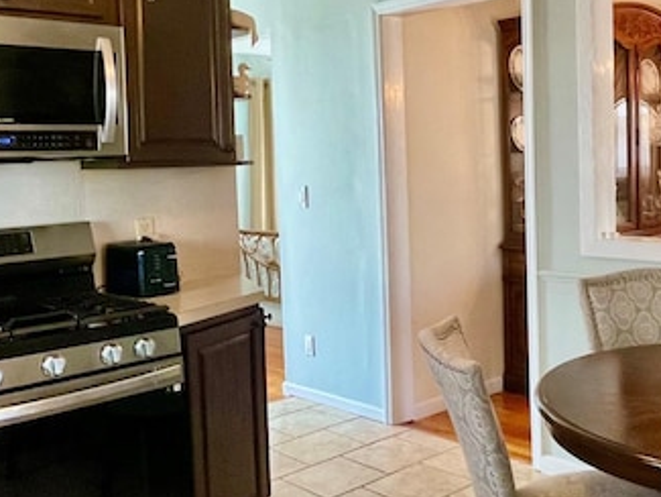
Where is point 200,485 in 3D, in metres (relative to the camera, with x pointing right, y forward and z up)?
(-0.43, 2.79, -0.78)

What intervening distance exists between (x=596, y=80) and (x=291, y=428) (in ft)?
7.77

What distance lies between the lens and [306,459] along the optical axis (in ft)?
12.9

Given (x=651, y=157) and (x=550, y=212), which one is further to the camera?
(x=651, y=157)

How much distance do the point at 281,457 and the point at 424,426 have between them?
2.65 feet

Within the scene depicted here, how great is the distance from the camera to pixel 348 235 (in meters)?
4.46

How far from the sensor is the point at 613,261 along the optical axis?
3193 mm

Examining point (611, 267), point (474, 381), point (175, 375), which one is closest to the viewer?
point (474, 381)

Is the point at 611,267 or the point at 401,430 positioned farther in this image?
the point at 401,430

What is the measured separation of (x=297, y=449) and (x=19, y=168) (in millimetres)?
1929

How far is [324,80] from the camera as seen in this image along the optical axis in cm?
450

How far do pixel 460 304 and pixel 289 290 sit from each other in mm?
1022

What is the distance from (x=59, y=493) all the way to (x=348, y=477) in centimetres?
155

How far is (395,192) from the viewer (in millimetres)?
4243

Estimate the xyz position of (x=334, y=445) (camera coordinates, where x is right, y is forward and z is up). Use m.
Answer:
(0.03, 4.10, -0.97)

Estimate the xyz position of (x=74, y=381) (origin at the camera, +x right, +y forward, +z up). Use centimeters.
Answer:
(-73, 242, -38)

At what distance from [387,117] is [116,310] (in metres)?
2.04

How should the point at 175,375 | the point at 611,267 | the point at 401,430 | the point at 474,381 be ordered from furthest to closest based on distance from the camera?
1. the point at 401,430
2. the point at 611,267
3. the point at 175,375
4. the point at 474,381

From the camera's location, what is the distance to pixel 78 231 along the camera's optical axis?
3034mm

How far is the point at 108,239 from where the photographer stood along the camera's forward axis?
10.4 feet

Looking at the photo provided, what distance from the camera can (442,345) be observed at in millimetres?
2114

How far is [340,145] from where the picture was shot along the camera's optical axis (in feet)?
14.6
